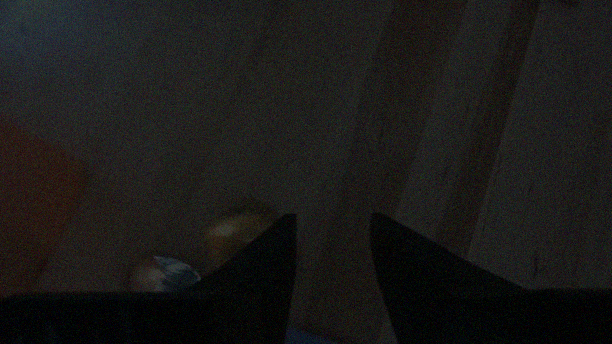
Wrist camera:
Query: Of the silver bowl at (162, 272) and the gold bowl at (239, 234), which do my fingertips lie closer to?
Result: Go with the gold bowl.
